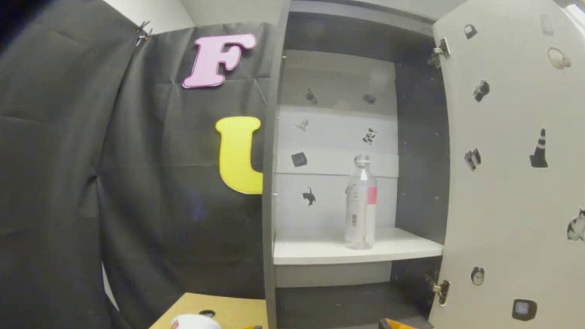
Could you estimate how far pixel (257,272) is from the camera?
98.0 centimetres.
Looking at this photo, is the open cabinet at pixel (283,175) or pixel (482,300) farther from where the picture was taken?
The open cabinet at pixel (283,175).
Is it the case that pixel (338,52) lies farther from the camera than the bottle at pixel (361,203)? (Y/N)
Y.
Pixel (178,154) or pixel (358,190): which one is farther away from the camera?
Pixel (178,154).
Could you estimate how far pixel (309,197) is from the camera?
81.6 centimetres.
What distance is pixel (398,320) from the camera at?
50.5 centimetres.
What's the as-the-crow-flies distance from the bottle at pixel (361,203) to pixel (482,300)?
36.9 centimetres.
